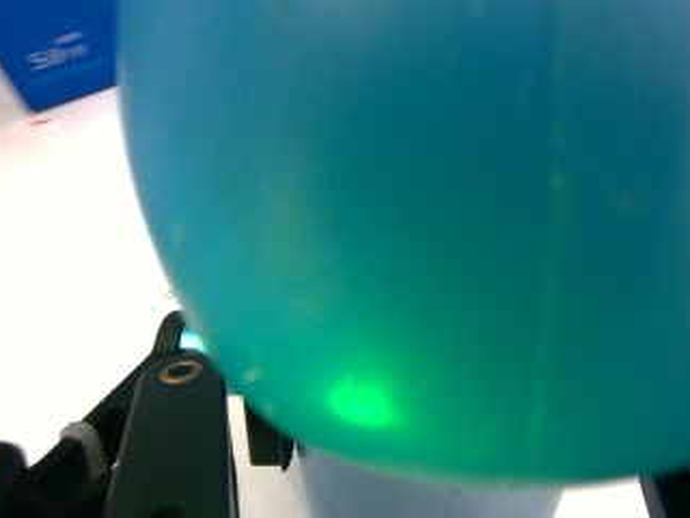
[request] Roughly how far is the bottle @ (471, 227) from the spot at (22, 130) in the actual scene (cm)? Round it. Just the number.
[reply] 35
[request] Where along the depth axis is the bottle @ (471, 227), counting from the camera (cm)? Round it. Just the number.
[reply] 5
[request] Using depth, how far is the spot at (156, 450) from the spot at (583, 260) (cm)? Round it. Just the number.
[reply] 6
